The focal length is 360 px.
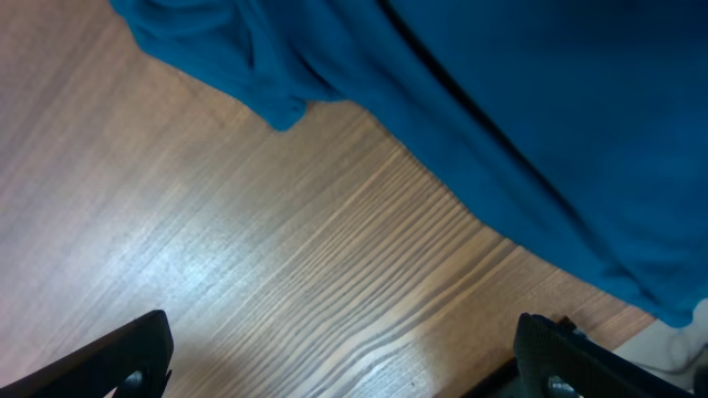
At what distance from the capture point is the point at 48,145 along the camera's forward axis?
0.353 metres

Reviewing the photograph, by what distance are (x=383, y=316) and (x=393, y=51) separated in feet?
0.805

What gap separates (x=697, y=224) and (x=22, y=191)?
24.87 inches

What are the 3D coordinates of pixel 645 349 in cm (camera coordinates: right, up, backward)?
(28.2, -14.5, -33.9)

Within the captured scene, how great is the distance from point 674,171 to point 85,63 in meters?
0.520

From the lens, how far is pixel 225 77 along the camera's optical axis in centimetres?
31.5

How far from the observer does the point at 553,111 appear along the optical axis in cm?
27.1

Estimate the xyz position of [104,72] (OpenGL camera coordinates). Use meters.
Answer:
(-0.230, 0.118, -0.331)

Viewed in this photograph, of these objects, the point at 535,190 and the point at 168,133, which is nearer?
the point at 535,190

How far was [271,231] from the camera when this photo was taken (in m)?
0.349

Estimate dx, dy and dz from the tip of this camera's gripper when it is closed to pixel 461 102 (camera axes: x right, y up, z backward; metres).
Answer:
(0.087, 0.110, -0.185)

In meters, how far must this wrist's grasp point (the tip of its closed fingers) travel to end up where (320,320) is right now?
0.287

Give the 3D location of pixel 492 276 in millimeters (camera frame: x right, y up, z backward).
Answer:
(135, -74, -338)

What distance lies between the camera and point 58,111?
344mm

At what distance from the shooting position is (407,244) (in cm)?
33.9

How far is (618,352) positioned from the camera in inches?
13.46

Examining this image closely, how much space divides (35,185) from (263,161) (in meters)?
0.244

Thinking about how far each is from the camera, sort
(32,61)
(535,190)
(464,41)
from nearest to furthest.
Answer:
(464,41)
(535,190)
(32,61)

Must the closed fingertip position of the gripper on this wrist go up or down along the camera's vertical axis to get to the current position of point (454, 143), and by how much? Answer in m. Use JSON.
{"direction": "up", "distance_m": 0.081}

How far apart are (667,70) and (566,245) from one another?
0.155 meters

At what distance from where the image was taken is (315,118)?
32.2 centimetres

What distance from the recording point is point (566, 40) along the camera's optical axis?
26.6 cm

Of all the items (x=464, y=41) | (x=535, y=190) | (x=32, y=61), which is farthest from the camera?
(x=32, y=61)

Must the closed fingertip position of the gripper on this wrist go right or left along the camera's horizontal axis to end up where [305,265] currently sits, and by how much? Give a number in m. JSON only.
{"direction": "left", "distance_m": 0.044}

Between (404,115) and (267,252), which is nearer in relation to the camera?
(404,115)

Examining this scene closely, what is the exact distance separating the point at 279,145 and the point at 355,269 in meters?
0.139

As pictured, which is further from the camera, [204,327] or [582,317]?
[204,327]
